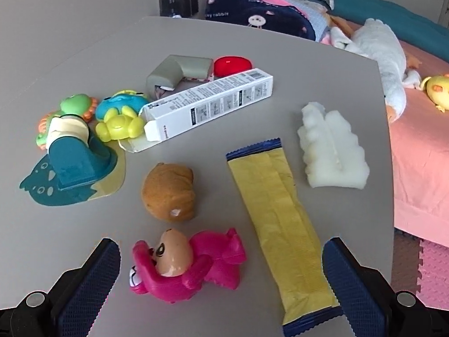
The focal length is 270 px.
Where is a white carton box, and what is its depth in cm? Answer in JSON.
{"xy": [168, 117], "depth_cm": 23.3}
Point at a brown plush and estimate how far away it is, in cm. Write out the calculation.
Pixel: (168, 193)
Edge pixels: (168, 164), (168, 221)
Apparent size = 221 - 164 = 57 px
Physical size ≈ 3.9 cm
Distance from the camera = focal length · physical size / apparent size = 270 · 3.9 / 57 = 18.5 cm
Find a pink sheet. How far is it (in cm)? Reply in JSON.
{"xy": [439, 205], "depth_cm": 81.4}
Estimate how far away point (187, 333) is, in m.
0.139
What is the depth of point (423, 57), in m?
1.273
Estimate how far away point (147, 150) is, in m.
0.238
